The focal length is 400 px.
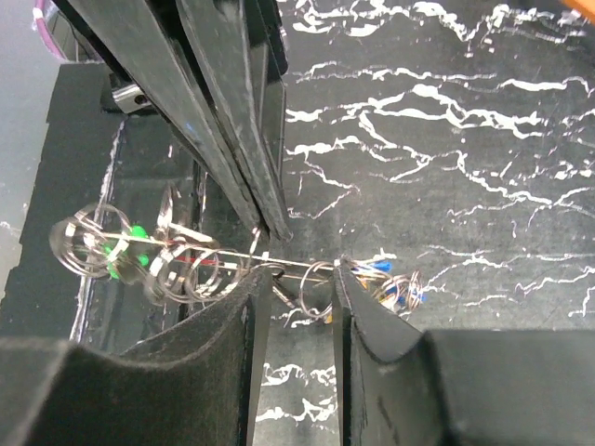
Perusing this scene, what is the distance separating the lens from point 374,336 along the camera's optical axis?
7.9cm

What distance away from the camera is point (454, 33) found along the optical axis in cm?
37.6

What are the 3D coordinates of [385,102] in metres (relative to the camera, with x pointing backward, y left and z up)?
(-0.343, -0.076, 0.103)

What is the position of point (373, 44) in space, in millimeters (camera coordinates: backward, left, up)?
(-372, -71, 166)

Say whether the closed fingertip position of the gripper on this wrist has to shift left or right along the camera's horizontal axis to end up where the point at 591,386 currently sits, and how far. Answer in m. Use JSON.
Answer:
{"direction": "right", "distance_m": 0.022}

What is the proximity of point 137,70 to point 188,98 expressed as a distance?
16 millimetres

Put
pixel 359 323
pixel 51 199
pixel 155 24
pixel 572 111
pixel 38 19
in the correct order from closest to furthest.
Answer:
1. pixel 359 323
2. pixel 155 24
3. pixel 51 199
4. pixel 572 111
5. pixel 38 19

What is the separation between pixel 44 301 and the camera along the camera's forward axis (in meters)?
0.276

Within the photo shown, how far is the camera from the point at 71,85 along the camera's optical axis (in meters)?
0.354

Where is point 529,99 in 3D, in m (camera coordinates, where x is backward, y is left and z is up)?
(-0.343, -0.204, 0.109)

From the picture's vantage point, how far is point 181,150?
0.327m

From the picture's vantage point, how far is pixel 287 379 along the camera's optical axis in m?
0.253

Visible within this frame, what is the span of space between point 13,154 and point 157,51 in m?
0.273

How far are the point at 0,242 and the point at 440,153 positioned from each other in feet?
1.096

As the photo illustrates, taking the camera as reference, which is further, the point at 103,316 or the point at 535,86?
the point at 535,86

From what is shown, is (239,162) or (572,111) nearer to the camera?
(239,162)

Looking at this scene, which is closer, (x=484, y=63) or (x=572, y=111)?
(x=572, y=111)

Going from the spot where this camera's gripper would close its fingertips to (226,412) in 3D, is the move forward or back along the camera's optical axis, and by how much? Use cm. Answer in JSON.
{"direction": "back", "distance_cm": 5.9}

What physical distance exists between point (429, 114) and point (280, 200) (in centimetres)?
24.2

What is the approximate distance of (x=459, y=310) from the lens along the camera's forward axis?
0.880 feet

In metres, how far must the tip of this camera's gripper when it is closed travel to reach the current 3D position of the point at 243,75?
0.071

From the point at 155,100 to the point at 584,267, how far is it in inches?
11.88

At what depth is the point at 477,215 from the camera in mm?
297

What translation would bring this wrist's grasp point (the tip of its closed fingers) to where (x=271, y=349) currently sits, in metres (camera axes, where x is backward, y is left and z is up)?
(-0.112, 0.018, -0.063)

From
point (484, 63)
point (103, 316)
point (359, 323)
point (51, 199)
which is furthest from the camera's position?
point (484, 63)

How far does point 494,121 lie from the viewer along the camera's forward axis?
33.3 centimetres

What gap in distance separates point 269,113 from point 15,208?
239mm
